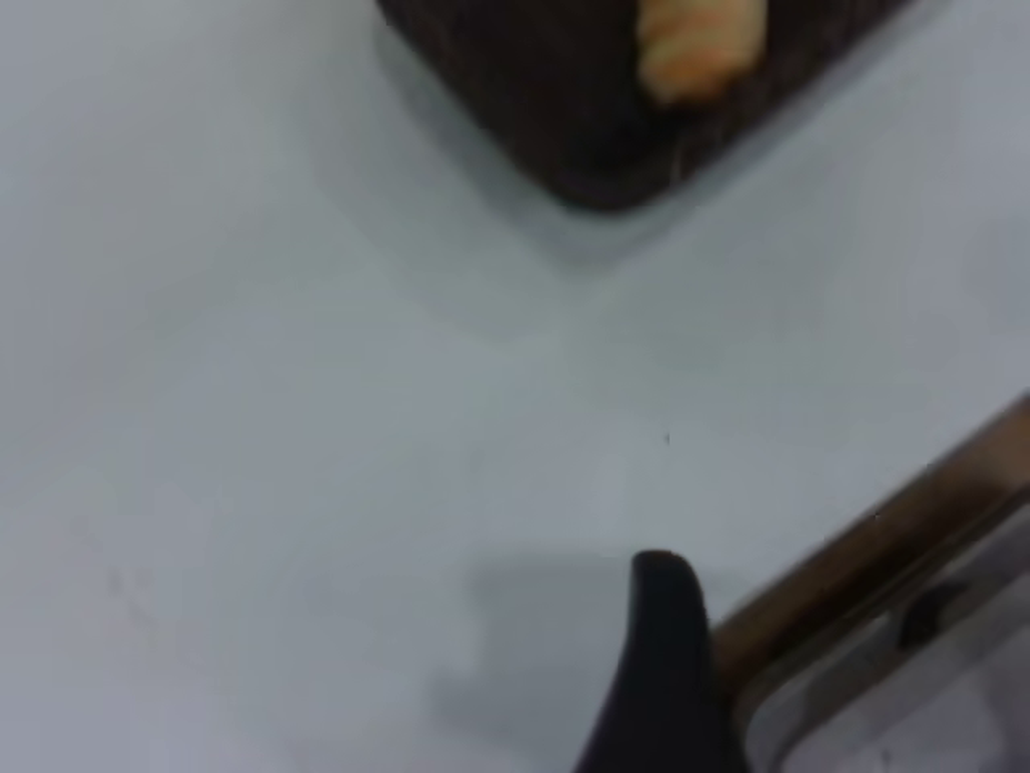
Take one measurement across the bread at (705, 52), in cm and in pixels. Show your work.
Actual span ≈ 5.9 cm
Edge pixels: (641, 52), (762, 52)
Span in pixels = 762 - 641 = 121 px
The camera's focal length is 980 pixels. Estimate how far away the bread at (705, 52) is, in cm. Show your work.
Distance = focal length × actual span / span in pixels = 980 × 5.9 / 121 = 47.8 cm
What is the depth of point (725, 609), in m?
0.501
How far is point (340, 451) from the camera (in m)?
0.522
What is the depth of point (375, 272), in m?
0.535
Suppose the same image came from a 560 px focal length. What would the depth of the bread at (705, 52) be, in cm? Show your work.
Distance = focal length × actual span / span in pixels = 560 × 5.9 / 121 = 27.3 cm
